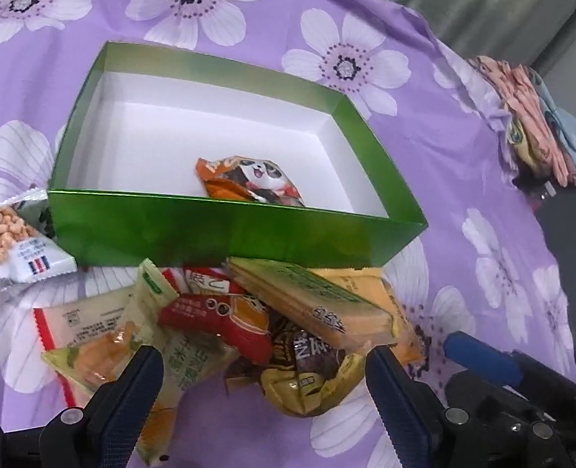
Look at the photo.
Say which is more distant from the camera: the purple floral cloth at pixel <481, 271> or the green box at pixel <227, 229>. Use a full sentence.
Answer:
Comparing how far the purple floral cloth at pixel <481, 271> and the green box at pixel <227, 229> are from the camera, the farther is the purple floral cloth.
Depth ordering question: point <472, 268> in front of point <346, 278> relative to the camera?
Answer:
no
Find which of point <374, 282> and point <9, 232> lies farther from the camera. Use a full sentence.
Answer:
When point <374, 282> and point <9, 232> are compared by camera distance, the farther is point <374, 282>.
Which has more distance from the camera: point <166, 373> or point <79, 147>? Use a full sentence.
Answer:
Of the two, point <79, 147> and point <166, 373>, the farther is point <79, 147>.
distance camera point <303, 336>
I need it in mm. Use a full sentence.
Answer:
The camera depth at point <303, 336> is 163 mm.
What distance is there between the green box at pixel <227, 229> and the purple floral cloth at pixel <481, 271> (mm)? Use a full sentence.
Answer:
Measured in 3D, the distance from the green box at pixel <227, 229> to the purple floral cloth at pixel <481, 271> is 385 mm.
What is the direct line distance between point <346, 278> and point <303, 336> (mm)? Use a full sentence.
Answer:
Measured in 3D, the distance from point <346, 278> to point <303, 336> is 87 mm.
